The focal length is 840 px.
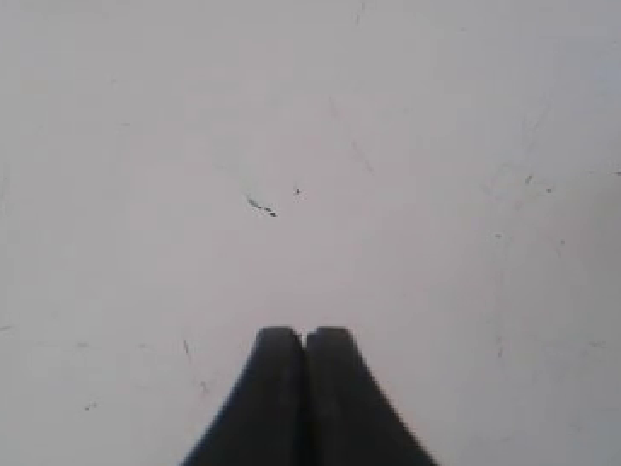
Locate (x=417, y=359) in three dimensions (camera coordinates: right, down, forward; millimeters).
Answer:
(34, 40, 276)

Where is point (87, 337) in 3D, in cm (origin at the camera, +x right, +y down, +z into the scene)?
(-7.3, 3.4, 27.8)

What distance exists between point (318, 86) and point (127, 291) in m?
0.141

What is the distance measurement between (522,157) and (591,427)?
12.4 cm

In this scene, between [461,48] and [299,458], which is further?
[461,48]

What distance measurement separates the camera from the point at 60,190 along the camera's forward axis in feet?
1.072

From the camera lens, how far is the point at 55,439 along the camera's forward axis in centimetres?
25.3

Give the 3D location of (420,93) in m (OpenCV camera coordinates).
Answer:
(0.050, -0.064, 0.378)

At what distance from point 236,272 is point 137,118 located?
0.330ft

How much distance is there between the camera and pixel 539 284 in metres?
0.300

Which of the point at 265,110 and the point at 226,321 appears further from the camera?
the point at 265,110

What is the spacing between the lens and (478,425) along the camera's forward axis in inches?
10.25

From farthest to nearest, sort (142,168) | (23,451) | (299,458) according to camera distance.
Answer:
(142,168), (23,451), (299,458)

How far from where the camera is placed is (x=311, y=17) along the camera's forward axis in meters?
0.422

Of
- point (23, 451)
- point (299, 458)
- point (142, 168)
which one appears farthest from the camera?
point (142, 168)

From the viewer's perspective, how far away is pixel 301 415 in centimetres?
9.3

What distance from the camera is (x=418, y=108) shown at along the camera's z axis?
37.0 cm

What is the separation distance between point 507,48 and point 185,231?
0.192 m

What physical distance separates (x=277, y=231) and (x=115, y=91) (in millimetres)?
116

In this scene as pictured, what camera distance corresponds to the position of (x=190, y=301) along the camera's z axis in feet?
0.949

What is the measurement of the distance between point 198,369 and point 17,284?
74 millimetres

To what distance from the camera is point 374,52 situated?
0.401 meters

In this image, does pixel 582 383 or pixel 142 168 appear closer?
pixel 582 383
